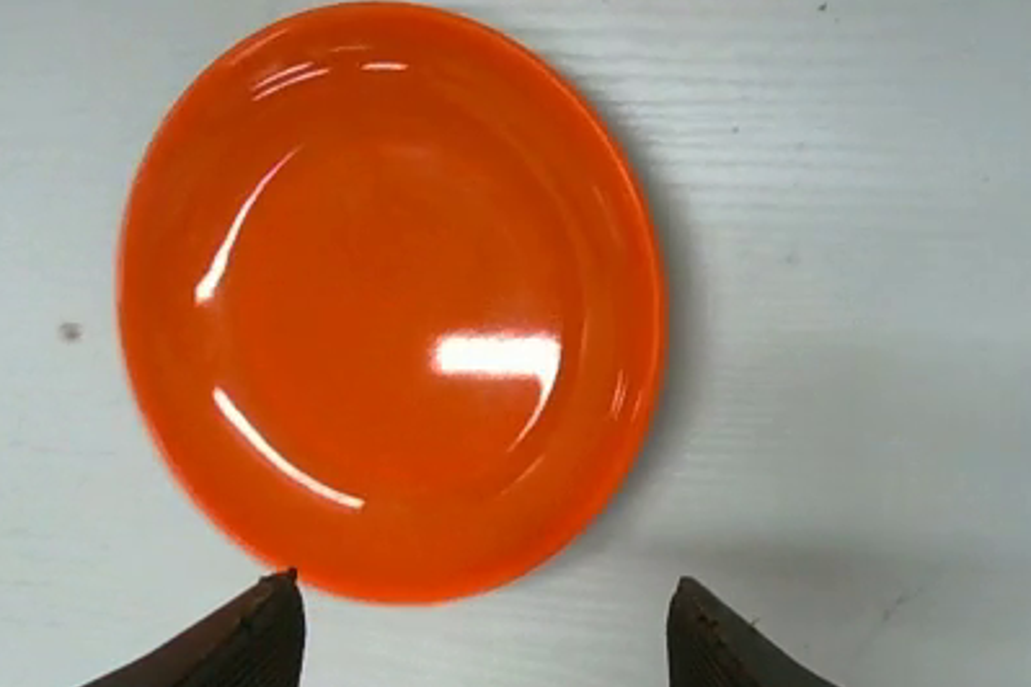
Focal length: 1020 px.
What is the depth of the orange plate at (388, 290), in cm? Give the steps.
Real span ≈ 15.2 cm
Edges: (392, 3), (392, 600)
Span in the image = 600 − 3 = 597 px
Depth = focal length × real span ÷ span in the image = 1020 × 15.2 ÷ 597 = 26.0 cm
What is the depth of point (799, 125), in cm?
23.9
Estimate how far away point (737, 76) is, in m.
0.240
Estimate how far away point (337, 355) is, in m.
0.279
